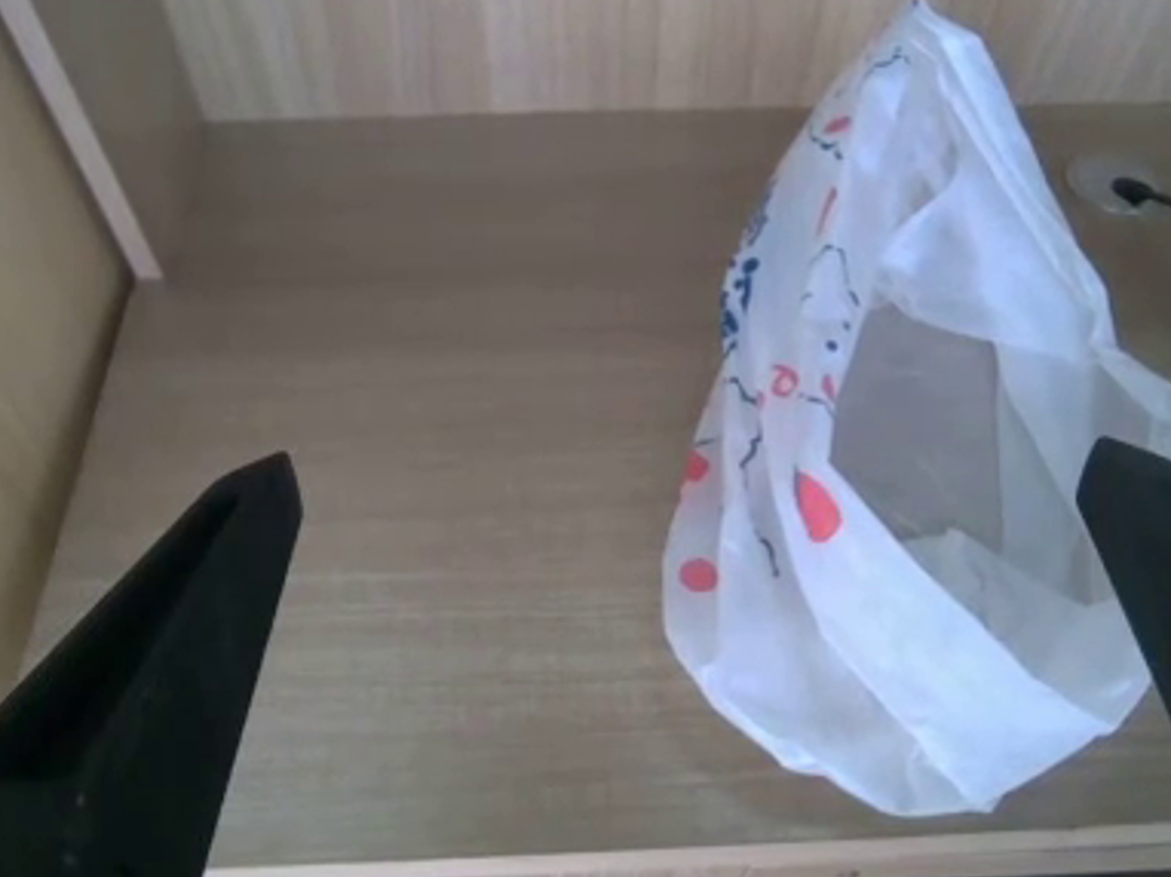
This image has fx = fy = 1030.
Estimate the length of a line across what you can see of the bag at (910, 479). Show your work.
Actual size ~ 25.0 cm
Opposite edges: (750, 223), (1078, 749)
Size in pixels = sqrt((1078 - 750)**2 + (749 - 223)**2) = 620 px
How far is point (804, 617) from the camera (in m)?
0.375
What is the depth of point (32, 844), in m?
0.074
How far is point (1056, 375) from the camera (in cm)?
48.4
